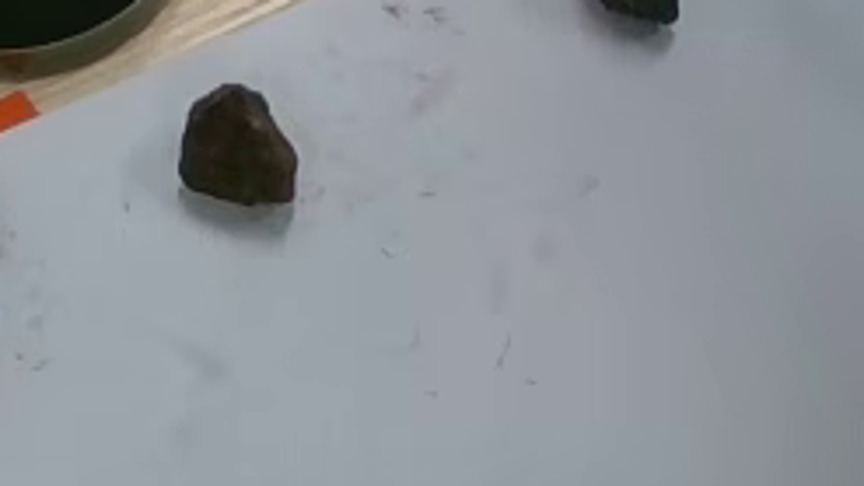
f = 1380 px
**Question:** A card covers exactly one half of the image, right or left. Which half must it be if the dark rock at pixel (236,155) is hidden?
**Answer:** left

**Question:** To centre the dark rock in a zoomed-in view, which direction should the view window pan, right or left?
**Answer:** left

